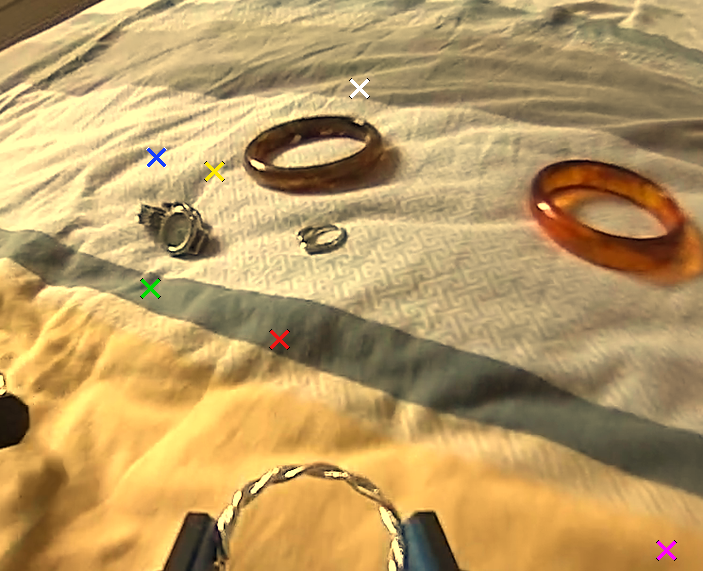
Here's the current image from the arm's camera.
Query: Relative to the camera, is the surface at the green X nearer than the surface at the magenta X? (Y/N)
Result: N
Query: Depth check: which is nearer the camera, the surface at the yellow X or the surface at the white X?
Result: The surface at the yellow X is the nearer one.
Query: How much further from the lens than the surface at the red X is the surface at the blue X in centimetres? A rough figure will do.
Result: Close to 13 centimetres.
